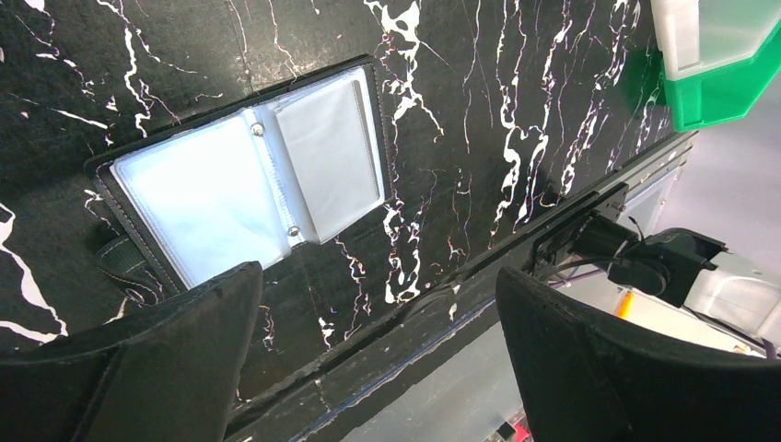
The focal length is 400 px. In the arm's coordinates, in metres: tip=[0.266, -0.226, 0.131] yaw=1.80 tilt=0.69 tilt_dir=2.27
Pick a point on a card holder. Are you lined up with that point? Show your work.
Card holder: pixel (250, 186)
Going straight down, the gripper lands at: (266, 171)
Offset right in the image ≈ -0.010 m
Offset up in the image ≈ -0.007 m
Image right, in the arm's axes = (cos(yaw), sin(yaw)) = (cos(1.80), sin(1.80)) = (-0.227, 0.974)
Image up, in the arm's axes = (-sin(yaw), cos(yaw)) = (-0.974, -0.227)
Move = offset right * image right + offset up * image up = -0.010 * (-0.227, 0.974) + (-0.007) * (-0.974, -0.227) = (0.009, -0.008) m
New position = tip + move = (0.266, -0.226) + (0.009, -0.008) = (0.275, -0.234) m
Distance to move = sqrt(0.009^2 + (-0.008)^2) = 0.012 m
Lined up (within 0.02 m)? 0.012 < 0.02, so yes
